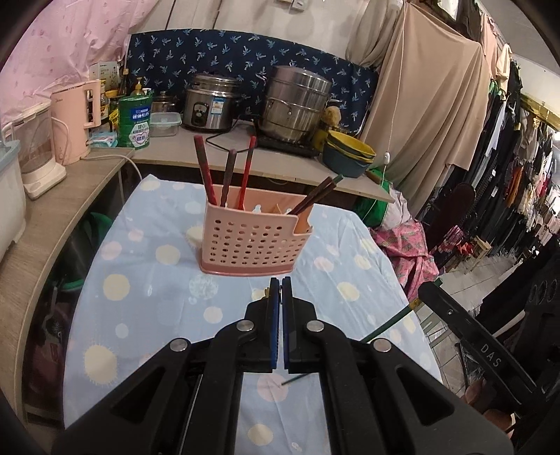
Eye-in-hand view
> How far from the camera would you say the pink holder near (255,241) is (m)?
Somewhere near 0.337 m.
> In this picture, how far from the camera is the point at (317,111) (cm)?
That's 79.8 cm.
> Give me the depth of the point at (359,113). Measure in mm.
The camera is 1044 mm from the point at (359,113).
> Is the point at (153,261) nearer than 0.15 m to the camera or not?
no
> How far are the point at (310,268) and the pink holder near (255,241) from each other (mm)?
They're about 163 mm apart.
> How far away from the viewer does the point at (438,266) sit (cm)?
About 99.2 cm.
